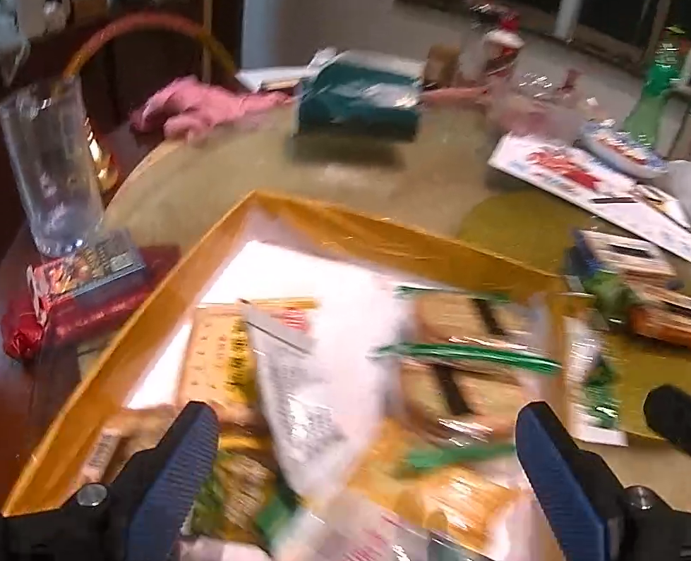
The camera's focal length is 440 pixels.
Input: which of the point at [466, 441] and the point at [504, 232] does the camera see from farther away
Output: the point at [504, 232]
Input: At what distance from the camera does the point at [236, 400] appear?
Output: 19.9 centimeters
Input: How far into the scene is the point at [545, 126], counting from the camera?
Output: 57.6 centimeters
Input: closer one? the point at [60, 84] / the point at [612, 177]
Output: the point at [60, 84]
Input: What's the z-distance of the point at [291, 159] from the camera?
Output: 49.5 centimeters
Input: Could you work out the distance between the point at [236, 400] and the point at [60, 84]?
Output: 32.0 centimeters
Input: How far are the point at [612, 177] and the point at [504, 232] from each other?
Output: 30.2 centimeters
